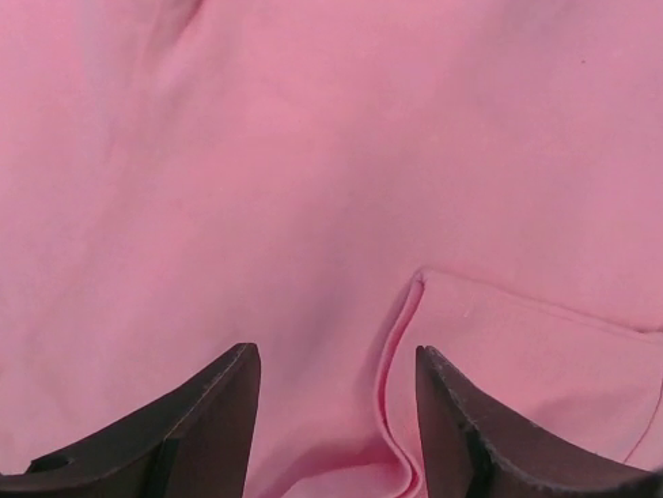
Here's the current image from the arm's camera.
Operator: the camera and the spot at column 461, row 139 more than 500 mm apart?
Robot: No
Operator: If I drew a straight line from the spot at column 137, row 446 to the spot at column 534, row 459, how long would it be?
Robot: Around 58 mm
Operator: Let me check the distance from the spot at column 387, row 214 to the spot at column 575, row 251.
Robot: Around 77 mm
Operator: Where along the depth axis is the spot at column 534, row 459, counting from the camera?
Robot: Around 71 mm
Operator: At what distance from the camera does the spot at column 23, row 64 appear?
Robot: Around 215 mm
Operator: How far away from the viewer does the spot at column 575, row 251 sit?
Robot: Around 206 mm
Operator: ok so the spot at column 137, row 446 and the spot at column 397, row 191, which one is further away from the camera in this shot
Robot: The spot at column 397, row 191
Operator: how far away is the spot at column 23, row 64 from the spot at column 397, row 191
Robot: Around 154 mm
